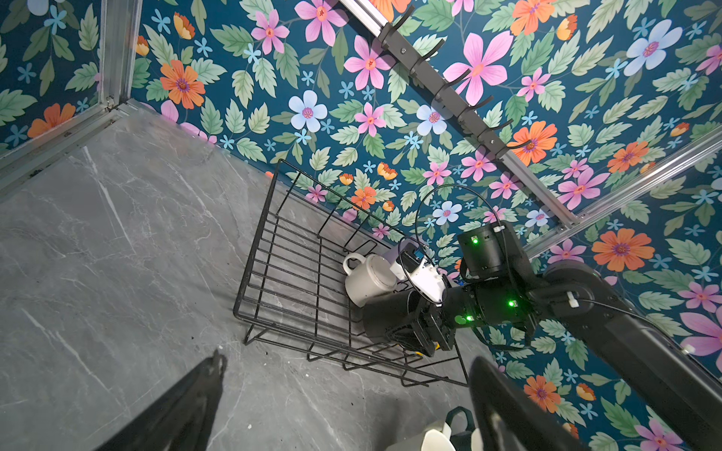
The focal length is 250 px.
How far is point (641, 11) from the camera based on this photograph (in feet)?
1.547

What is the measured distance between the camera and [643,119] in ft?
1.977

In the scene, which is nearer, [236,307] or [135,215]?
[236,307]

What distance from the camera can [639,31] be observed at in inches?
19.28

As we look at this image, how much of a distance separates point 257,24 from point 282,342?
0.547 metres

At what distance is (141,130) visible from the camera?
49.6cm

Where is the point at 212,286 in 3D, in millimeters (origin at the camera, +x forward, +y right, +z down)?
(405, -215, 88)

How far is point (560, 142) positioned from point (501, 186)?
160mm

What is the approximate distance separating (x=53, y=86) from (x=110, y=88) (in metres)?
0.117

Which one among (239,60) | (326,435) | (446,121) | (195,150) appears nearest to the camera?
(326,435)

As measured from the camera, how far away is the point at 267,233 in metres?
0.537

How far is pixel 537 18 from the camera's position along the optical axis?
475 mm

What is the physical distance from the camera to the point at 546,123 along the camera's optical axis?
604 millimetres

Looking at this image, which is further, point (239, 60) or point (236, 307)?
point (239, 60)

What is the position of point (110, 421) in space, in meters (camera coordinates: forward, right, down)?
(0.262, -0.247, 0.189)

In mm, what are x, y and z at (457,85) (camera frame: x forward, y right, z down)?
(548, 243, -293)

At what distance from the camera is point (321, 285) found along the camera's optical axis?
535 mm

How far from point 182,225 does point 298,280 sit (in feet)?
0.738

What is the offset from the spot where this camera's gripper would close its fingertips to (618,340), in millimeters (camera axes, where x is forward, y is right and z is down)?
(154, 271, 52)

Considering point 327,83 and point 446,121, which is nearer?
point 327,83

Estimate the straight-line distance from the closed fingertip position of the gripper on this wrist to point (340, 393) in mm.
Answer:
399

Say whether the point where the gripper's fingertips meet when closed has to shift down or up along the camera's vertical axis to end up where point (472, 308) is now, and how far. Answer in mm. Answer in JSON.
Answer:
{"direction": "down", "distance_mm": 53}

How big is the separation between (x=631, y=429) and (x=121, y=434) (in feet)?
3.125

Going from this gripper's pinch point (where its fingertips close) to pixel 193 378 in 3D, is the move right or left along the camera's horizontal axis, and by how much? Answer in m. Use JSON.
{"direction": "left", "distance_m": 0.048}

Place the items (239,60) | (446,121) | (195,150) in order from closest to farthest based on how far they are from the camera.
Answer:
1. (239,60)
2. (195,150)
3. (446,121)

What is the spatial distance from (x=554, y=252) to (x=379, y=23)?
847 mm

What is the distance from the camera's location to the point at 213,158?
1.858ft
